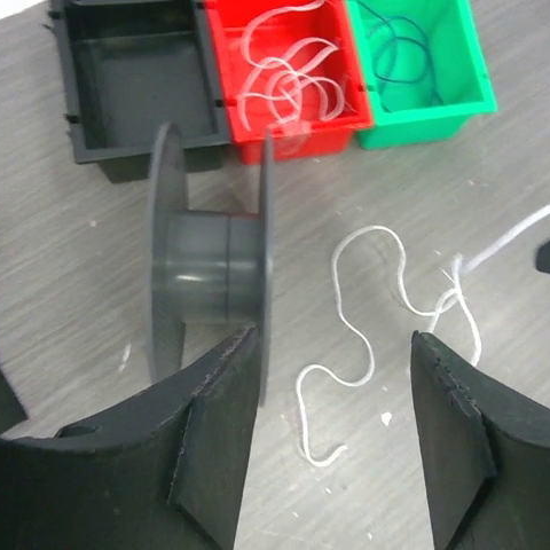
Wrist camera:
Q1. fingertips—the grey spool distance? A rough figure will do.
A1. Measured at the fingertips, my distance to the grey spool is 192 millimetres.

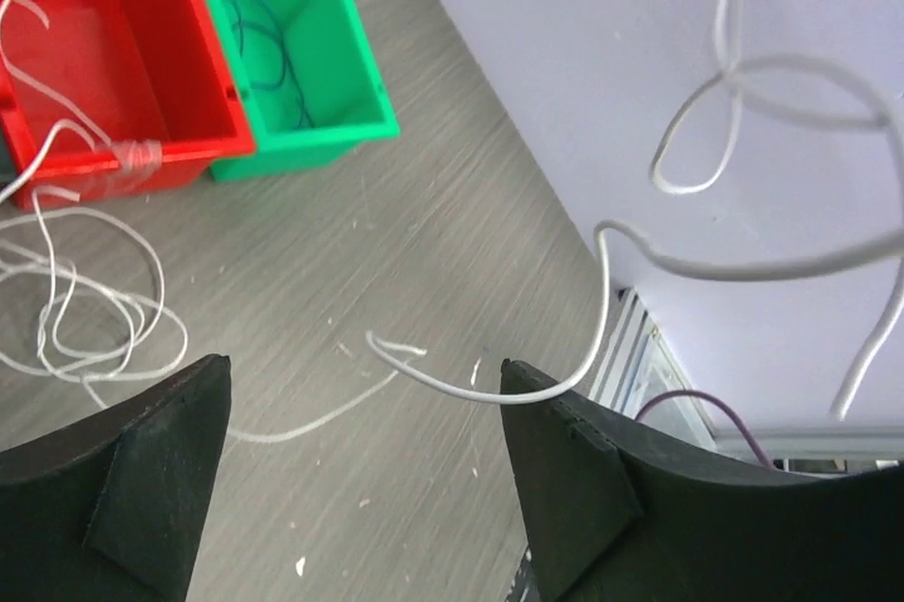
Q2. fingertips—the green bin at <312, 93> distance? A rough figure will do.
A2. Measured at the fingertips, my distance to the green bin is 337 millimetres.

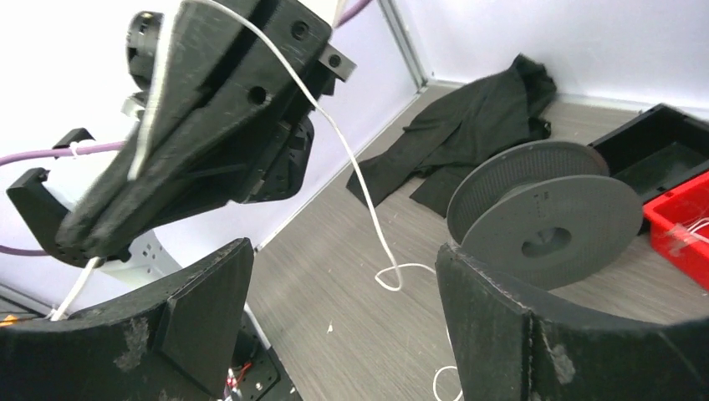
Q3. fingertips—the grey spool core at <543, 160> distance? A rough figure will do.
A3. Measured at the fingertips, my distance to the grey spool core at <543, 160> is 344 millimetres.

